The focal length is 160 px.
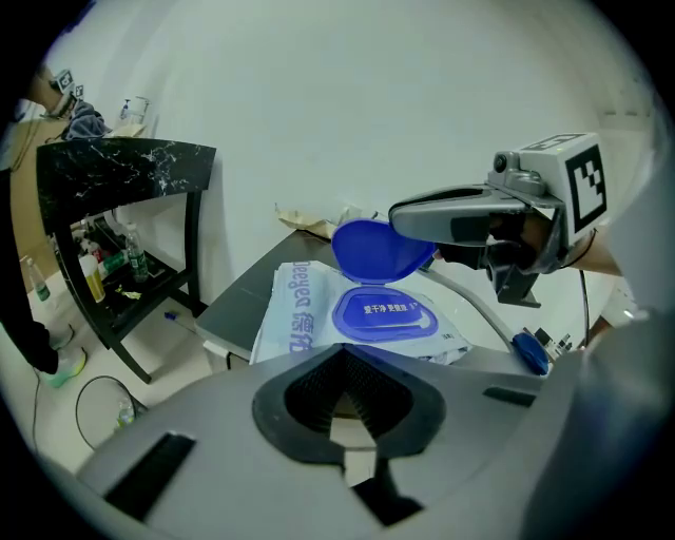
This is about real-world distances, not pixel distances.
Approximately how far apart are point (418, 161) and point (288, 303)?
530 millimetres

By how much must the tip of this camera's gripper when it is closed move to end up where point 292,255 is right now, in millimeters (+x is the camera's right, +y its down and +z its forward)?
(-70, -70, 97)

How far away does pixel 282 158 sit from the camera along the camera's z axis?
16.27 inches

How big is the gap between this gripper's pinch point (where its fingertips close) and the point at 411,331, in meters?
0.05

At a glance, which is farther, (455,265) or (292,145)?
(455,265)

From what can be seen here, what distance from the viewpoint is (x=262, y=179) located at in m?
0.44

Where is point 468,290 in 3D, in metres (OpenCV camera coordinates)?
(0.588, 0.103, 0.603)

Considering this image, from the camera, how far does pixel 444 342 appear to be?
0.403 feet

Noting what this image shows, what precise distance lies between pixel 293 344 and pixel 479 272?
80.6 cm

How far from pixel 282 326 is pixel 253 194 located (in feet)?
1.73

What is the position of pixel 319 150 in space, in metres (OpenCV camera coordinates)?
(-0.059, -0.346, 0.402)

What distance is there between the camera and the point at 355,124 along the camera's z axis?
36.4 centimetres

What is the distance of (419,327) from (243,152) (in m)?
0.63

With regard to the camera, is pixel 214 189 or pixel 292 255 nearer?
pixel 292 255

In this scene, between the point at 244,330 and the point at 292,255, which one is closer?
the point at 244,330

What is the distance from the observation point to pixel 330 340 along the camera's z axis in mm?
97

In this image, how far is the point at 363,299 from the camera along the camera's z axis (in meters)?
0.14

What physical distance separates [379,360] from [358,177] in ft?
1.57

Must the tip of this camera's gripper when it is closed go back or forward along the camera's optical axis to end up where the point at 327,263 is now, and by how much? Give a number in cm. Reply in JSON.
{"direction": "forward", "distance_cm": 12.9}

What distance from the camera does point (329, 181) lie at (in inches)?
17.45

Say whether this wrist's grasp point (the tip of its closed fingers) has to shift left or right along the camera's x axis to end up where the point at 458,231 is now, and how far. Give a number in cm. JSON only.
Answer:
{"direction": "right", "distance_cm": 7.7}

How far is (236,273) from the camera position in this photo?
1.975ft

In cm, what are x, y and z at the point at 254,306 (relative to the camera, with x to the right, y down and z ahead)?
(-6.6, 3.0, 11.4)

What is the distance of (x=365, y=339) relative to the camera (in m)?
0.10

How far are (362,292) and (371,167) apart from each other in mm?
425

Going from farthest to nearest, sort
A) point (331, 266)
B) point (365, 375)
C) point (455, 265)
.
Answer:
point (455, 265), point (331, 266), point (365, 375)

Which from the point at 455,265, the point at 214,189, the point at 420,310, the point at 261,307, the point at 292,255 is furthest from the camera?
the point at 455,265
